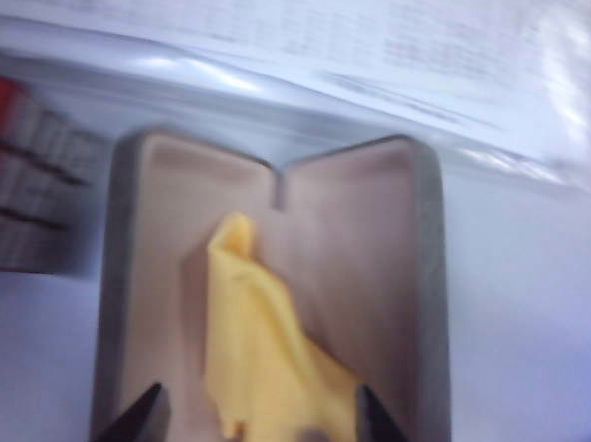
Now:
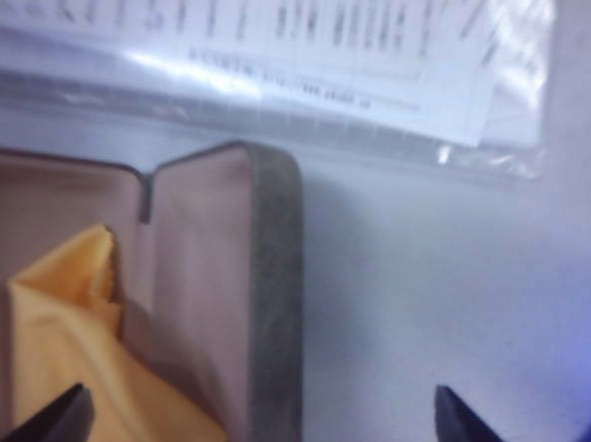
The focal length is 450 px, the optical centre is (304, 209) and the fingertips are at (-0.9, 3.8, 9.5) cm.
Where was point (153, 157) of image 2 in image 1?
[279, 156]
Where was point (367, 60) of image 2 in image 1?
[456, 86]
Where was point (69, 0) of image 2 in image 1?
[215, 25]
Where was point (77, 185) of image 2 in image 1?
[224, 175]
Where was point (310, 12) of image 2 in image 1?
[410, 45]
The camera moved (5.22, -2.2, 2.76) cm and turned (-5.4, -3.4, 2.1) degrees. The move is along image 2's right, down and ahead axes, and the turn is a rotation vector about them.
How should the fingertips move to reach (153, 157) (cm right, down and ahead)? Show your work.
In image 1: (279, 156)
Lens distortion: small
With the camera's turn undone = (279, 156) rotated by (5.4, 3.4, -2.1) degrees = (303, 113)
Disparity in x = 303 - 153 = 150 px
Pixels from centre = 303 - 304 = -1 px
Depth = (focal length * move right - pixels from centre * move ahead) / disparity = (450 * 5.22 - (-1) * 2.76) / 150 = (2349 - (-2.76)) / 150 = 2351.76 / 150 = 15.7 cm
Right of the camera = (x - centre x) * depth / focal length = (153 - 304) * 15.7 / 450 = -5.3 cm
Down from the camera = (y - centre y) * depth / focal length = (157 - 209) * 15.7 / 450 = -1.8 cm
Offset = (right, down, depth) - fingertips = (-5.3, -1.8, 15.7) - (-0.9, 3.8, 9.5) = (-4.4, -5.6, 6.2) cm
Would closing now pinch that exact spot? no
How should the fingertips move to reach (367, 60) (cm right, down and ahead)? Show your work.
In image 1: (456, 86)
Lens distortion: small
With the camera's turn undone = (456, 86) rotated by (5.4, 3.4, -2.1) degrees = (486, 29)
Disparity in x = 486 - 367 = 119 px
Pixels from centre = 486 - 304 = 182 px
Depth = (focal length * move right - pixels from centre * move ahead) / disparity = (450 * 5.22 - 182 * 2.76) / 119 = (2349 - 502.32) / 119 = 1846.68 / 119 = 15.5 cm
Right of the camera = (x - centre x) * depth / focal length = (367 - 304) * 15.5 / 450 = 2.2 cm
Down from the camera = (y - centre y) * depth / focal length = (60 - 209) * 15.5 / 450 = -5.1 cm
Offset = (right, down, depth) - fingertips = (2.2, -5.1, 15.5) - (-0.9, 3.8, 9.5) = (3.1, -8.9, 6.0) cm
Would closing now pinch that exact spot? no
